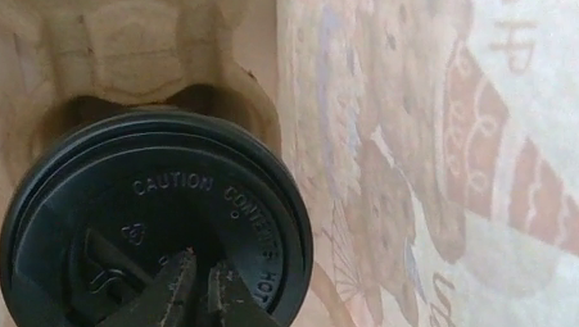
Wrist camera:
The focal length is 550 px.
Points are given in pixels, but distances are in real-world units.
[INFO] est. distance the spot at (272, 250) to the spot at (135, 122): 2 inches
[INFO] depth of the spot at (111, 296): 6 inches
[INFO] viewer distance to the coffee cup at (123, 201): 5 inches
